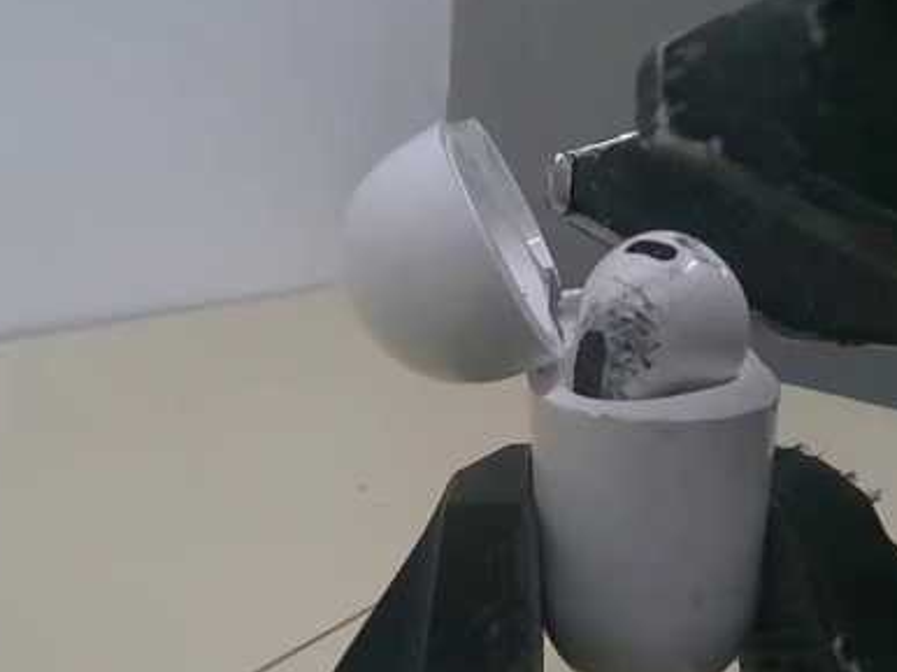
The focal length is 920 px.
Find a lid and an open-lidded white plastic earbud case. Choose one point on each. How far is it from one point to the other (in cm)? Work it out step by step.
Lid: pixel (451, 277), depth ≈ 6.6 cm
Open-lidded white plastic earbud case: pixel (647, 482), depth ≈ 6.7 cm
Offset in the image plane ≈ 2.0 cm
Depth offset = 6.7 − 6.6 = 0.1 cm
Total distance = √(offset in the image plane² + depth offset²) = √(2.0² + 0.1²) = 2.0 cm
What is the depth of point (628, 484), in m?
0.07
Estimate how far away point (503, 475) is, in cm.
8.2
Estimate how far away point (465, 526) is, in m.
0.07
